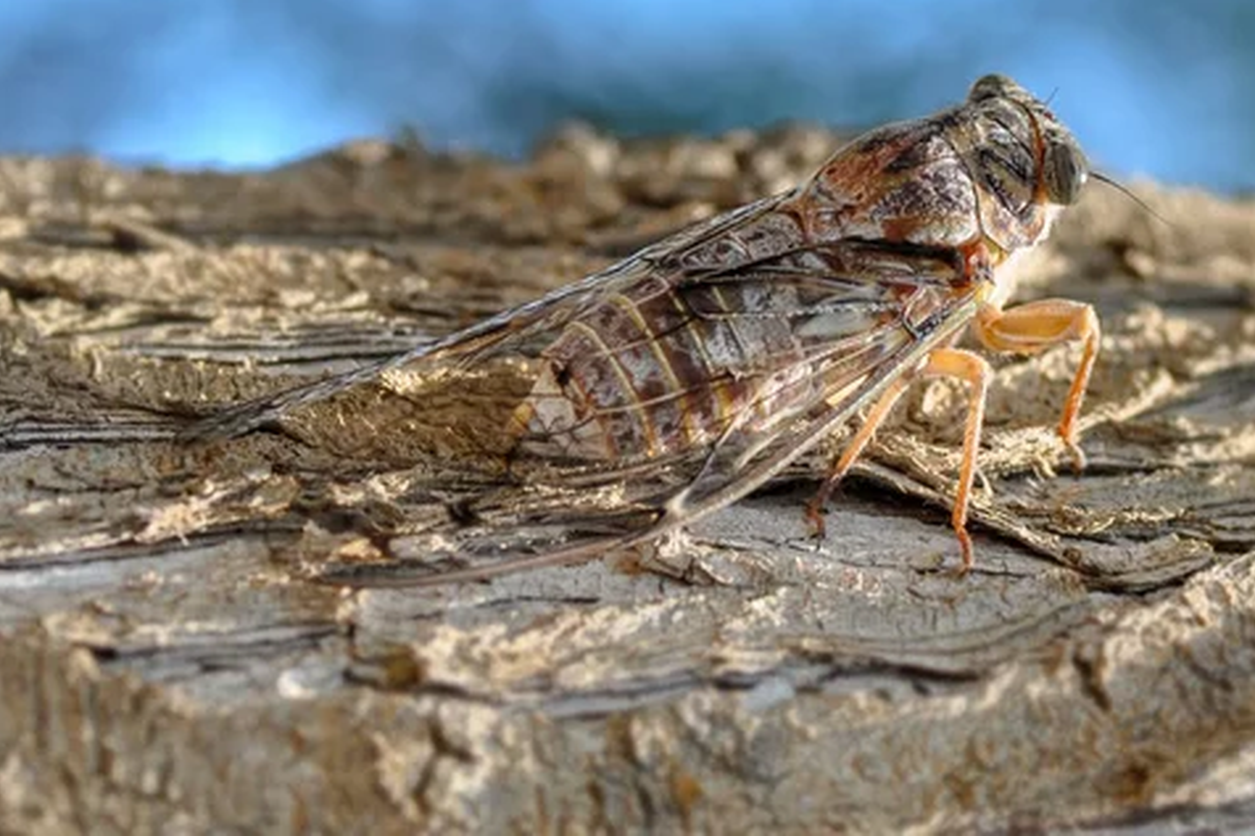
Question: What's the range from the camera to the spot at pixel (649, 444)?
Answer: 7.8 cm.

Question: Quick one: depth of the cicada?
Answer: 8.2 cm.

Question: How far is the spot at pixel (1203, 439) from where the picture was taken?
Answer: 8.8 cm.

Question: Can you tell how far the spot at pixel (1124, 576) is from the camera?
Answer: 7.6 cm.

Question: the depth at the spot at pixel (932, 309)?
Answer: 8.5 cm.

